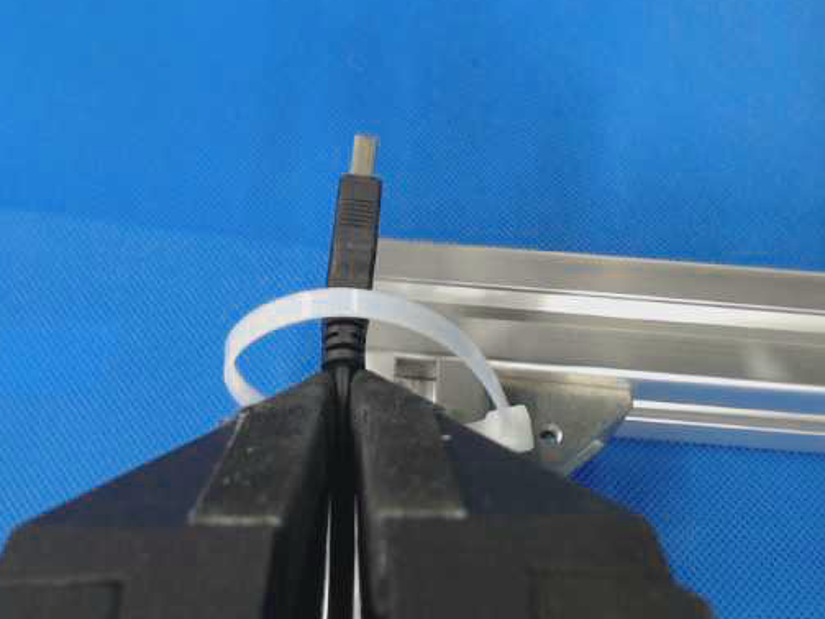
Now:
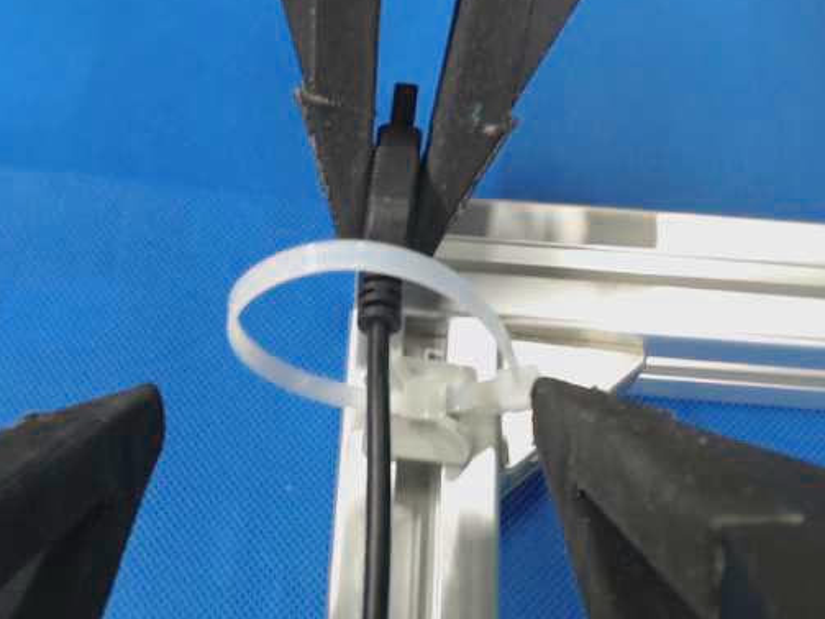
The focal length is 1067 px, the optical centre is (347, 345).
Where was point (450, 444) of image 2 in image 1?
hidden
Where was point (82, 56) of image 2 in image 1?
[81, 103]
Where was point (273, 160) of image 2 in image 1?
[266, 205]
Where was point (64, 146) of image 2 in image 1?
[63, 191]
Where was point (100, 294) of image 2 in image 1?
[97, 336]
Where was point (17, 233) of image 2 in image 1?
[15, 276]
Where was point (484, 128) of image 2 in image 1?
moved
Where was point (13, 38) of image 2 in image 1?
[13, 85]
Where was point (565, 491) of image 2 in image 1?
on the gripper
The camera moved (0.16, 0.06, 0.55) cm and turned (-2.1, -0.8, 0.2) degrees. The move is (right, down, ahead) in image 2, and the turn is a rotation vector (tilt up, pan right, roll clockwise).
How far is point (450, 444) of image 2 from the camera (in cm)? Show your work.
Same point in image 1: hidden, so can't triangulate
Depth by eye ~ 18.4 cm
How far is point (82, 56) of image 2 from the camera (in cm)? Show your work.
Same point in image 1: (81, 103)
Lens distortion: small
Without the rotation = (81, 103) rotated by (2.1, 0.8, -0.2) degrees = (94, 63)
Shift in x = 94 - 82 = 12 px
Pixels from centre = 94 - 347 = -253 px
Depth = (focal length * move right - pixels from centre * move ahead) / shift = (1067 * 0.16 - (-253) * 0.55) / 12 = (170.72 - (-139.15)) / 12 = 309.87 / 12 = 25.8 cm
